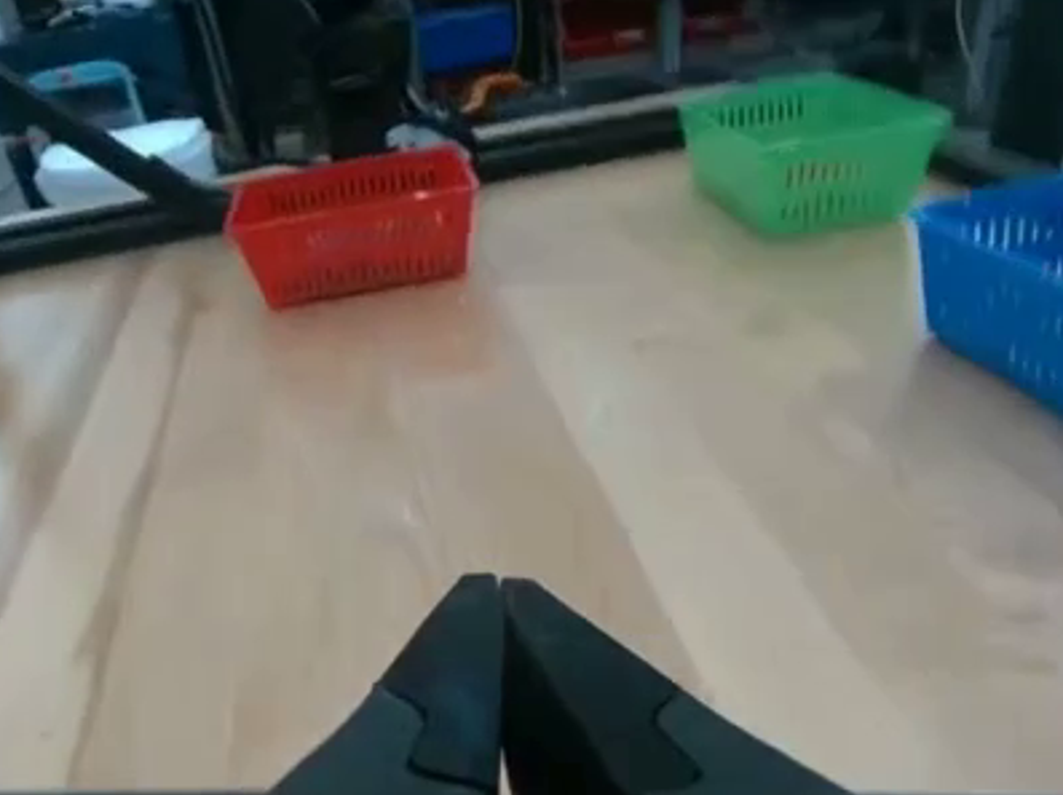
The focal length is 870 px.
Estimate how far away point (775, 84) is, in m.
0.60
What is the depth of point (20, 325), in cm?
58.9
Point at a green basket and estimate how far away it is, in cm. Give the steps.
Position in the image: (847, 178)
Edges: (692, 170), (943, 132)
Size in the image = √((943 - 692)² + (170 - 132)²) = 254 px
Real size ≈ 15.1 cm
Depth = focal length · real size / size in the image = 870 · 15.1 / 254 = 51.7 cm
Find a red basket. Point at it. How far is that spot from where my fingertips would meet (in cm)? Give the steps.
Where the fingertips would meet: pixel (504, 610), depth ≈ 10.9 cm
Red basket: pixel (346, 228), depth ≈ 50.5 cm
Ahead = object depth - fingertip depth = 50.5 - 10.9 = 39.6 cm
Right of the fingertips ≈ -5.3 cm
Down from the fingertips ≈ -15.4 cm
Total distance = √(ahead² + right² + down²) = √(39.6² + (-5.3)² + (-15.4)²) = 42.8 cm
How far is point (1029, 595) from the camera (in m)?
0.26
